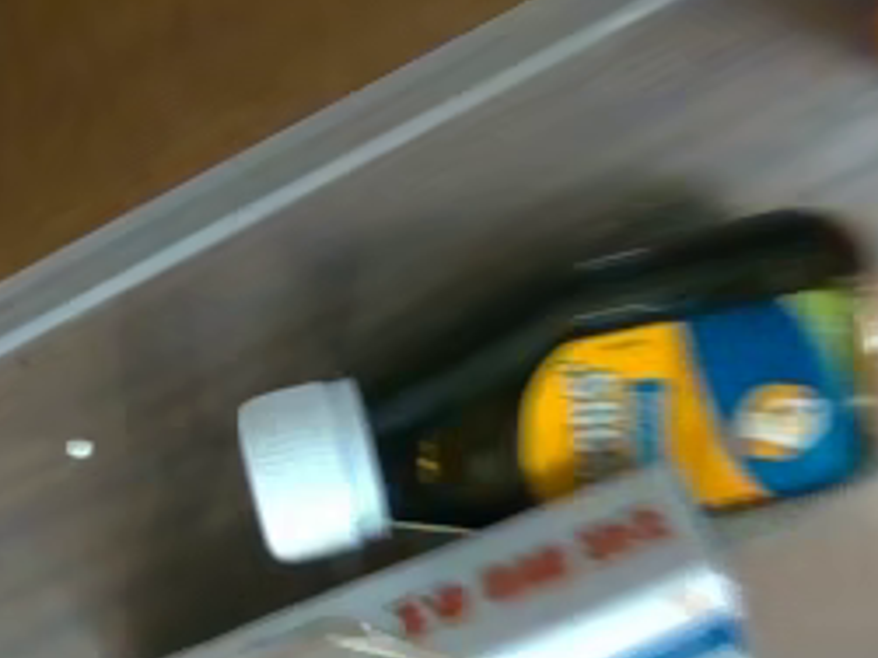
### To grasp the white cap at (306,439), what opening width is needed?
2.2 cm.

